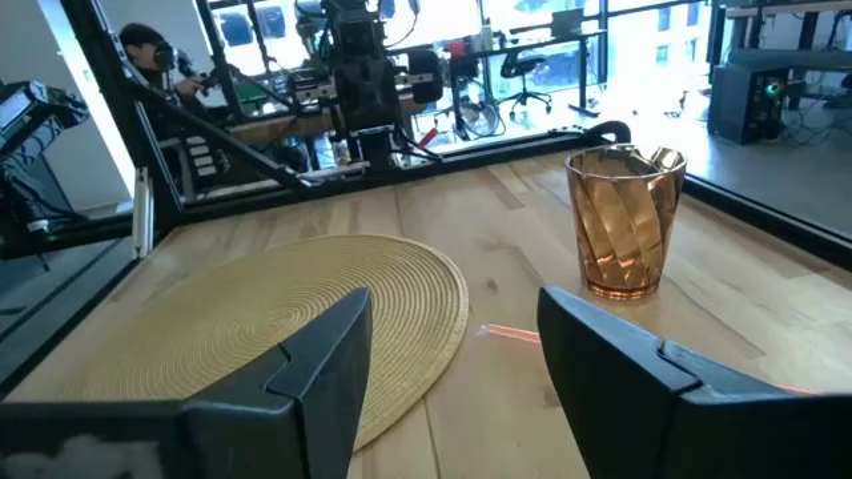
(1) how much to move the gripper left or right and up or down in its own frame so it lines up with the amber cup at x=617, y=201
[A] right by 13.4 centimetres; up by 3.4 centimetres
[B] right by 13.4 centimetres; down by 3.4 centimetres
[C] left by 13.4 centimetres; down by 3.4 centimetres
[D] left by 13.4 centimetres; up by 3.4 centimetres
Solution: [B]
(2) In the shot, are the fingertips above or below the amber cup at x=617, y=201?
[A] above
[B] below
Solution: [B]
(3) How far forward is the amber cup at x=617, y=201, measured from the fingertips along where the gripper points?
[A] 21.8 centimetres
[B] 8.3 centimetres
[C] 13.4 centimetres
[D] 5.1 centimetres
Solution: [A]
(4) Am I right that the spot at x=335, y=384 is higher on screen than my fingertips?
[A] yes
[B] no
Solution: [B]
